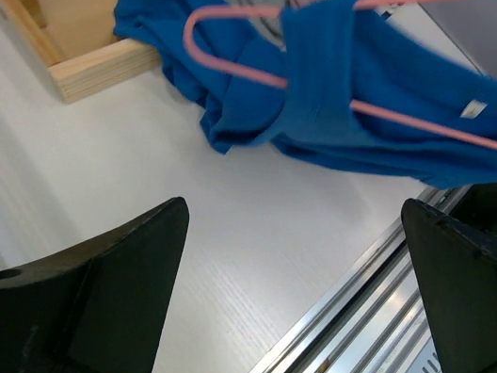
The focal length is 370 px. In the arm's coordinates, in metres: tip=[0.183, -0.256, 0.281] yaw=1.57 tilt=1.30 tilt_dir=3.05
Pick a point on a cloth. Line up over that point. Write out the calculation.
Cloth: pixel (344, 54)
Where the gripper would land: (210, 281)
Gap right in the image ≈ 0.034 m
Gap up in the image ≈ 0.105 m
Image right, in the arm's axes = (cos(yaw), sin(yaw)) = (cos(1.57), sin(1.57)) = (0.001, 1.000)
Image up, in the arm's axes = (-sin(yaw), cos(yaw)) = (-1.000, 0.001)
Move = gap right · image right + gap up · image up = 0.034 · (0.001, 1.000) + 0.105 · (-1.000, 0.001) = (-0.105, 0.034) m
New position = tip + move = (0.183, -0.256) + (-0.105, 0.034) = (0.078, -0.222) m
Distance to move = √((-0.105)² + 0.034²) = 0.110 m
Lined up already (within 0.02 m)? 0.110 ≥ 0.02, so no
